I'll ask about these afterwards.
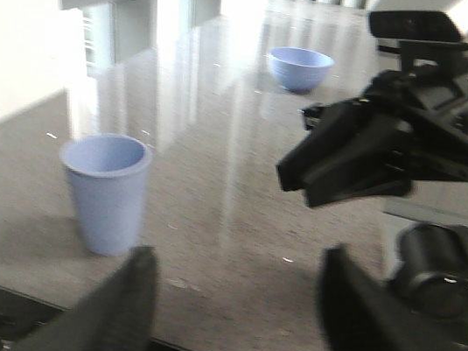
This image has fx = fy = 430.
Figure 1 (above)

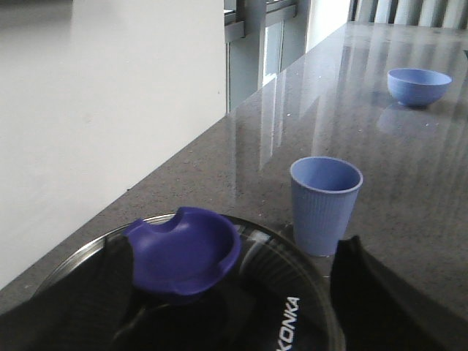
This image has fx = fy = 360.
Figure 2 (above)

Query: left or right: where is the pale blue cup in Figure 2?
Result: right
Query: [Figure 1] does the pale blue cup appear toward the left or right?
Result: left
